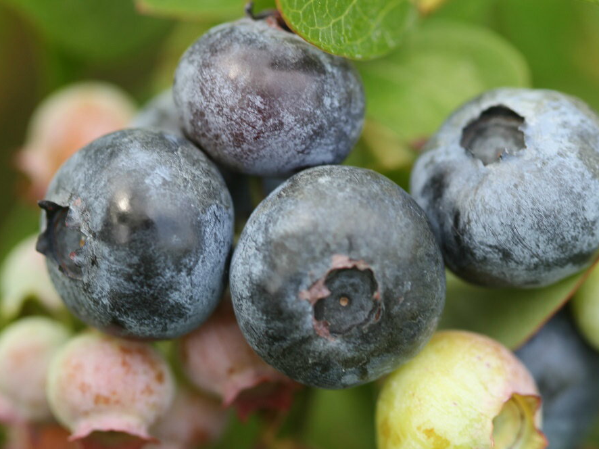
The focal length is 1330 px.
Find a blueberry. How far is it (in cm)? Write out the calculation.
Pixel: (337, 278)
Endpoints: (324, 387), (350, 168)
Span in the image = √((350 − 324)² + (387 − 168)²) = 221 px
Physical span ≈ 1.4 cm
Depth = focal length × physical span / span in the image = 1330 × 1.4 / 221 = 8.4 cm
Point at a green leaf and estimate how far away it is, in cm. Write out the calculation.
Pixel: (437, 76)
Endpoints: (368, 108), (512, 46)
Span in the image = √((512 − 368)² + (108 − 46)²) = 157 px
Physical span ≈ 1.3 cm
Depth = focal length × physical span / span in the image = 1330 × 1.3 / 157 = 11.0 cm
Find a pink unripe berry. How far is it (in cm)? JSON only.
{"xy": [109, 393], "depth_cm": 9.7}
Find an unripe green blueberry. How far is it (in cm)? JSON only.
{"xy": [460, 419], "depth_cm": 9.4}
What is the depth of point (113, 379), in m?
0.097
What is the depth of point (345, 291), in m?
0.087
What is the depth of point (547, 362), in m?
0.106
